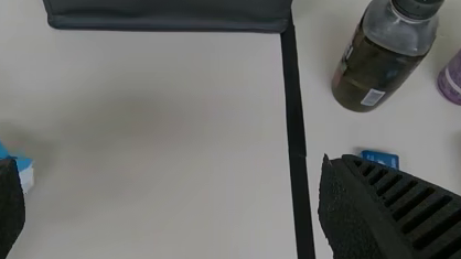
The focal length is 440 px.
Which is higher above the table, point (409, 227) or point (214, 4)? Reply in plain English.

The one that's higher is point (409, 227).

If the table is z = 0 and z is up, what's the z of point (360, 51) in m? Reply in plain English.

Point (360, 51) is 0.095m above the table.

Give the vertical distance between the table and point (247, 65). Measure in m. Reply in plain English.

Measured up from the table, point (247, 65) is at 0.000m.

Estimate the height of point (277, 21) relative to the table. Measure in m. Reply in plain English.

Relative to the table, the height of point (277, 21) is 0.015m.

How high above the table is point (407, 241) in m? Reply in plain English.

Measured up from the table, point (407, 241) is at 0.356m.

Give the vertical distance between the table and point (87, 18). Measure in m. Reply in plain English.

Measured up from the table, point (87, 18) is at 0.016m.

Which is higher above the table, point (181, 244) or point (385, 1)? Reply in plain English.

The one that's higher is point (385, 1).

